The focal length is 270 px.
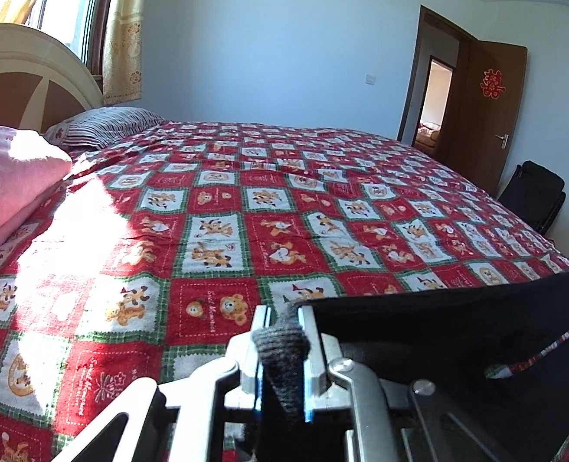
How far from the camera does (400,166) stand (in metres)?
0.913

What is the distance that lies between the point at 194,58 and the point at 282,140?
1.462 m

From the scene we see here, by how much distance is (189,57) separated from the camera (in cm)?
169.7

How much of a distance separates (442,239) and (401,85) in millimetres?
2362

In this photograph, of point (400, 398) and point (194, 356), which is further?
point (194, 356)

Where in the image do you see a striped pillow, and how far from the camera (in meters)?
(105, 125), 0.784 meters

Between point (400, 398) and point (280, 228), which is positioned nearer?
point (400, 398)

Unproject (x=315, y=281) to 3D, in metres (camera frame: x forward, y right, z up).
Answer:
(0.305, 0.037, -0.058)

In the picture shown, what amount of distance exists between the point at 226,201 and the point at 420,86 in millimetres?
4661

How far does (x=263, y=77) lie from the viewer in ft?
6.318

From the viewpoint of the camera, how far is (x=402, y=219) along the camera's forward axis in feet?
1.719

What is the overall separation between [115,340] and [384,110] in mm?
2676

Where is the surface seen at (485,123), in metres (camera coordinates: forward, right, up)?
(1.996, 2.074, 1.155)

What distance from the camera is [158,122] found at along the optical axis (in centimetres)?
114.4

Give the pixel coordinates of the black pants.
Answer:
(456, 324)

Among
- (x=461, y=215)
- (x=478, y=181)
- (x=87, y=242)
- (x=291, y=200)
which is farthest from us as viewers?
(x=478, y=181)

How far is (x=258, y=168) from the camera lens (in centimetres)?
61.6

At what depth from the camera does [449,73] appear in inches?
136.65

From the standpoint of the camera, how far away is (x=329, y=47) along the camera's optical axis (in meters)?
1.866
